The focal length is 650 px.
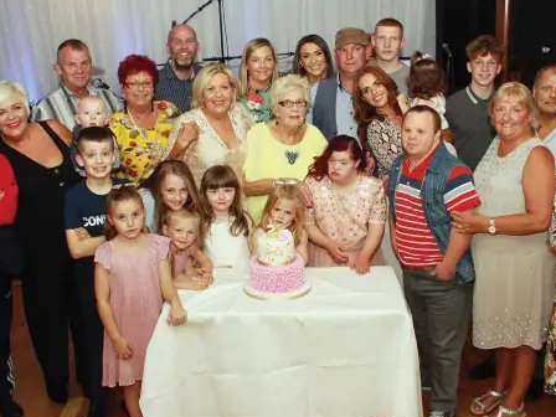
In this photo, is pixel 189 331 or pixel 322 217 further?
pixel 322 217

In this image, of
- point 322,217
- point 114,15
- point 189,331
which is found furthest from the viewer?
point 114,15

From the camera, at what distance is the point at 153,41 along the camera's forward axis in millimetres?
6539

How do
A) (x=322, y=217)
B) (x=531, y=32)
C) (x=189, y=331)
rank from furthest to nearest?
(x=531, y=32)
(x=322, y=217)
(x=189, y=331)

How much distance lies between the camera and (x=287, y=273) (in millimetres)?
2354

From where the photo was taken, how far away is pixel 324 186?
277cm

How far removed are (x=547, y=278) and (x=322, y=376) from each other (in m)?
1.01

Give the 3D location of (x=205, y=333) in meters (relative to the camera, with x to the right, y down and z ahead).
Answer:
(-0.26, 0.44, 2.31)

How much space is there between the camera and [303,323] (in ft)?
7.39

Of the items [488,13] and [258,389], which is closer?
[258,389]

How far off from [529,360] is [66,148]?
2.17 meters

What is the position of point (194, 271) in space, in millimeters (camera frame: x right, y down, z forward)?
(-339, 254, 2661)

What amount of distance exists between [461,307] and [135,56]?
1.90 meters

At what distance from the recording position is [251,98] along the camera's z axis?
334 cm

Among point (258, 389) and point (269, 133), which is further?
point (269, 133)

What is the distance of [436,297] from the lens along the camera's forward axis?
263 centimetres

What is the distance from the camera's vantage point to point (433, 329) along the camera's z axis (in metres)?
2.69

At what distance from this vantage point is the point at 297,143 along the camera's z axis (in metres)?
2.96

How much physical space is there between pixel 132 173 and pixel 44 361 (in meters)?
0.98

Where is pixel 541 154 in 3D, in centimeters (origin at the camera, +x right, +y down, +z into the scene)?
(98, -20, 241)

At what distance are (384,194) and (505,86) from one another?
0.64 metres

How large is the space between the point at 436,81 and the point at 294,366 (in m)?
1.63

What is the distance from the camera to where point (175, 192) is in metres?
2.65
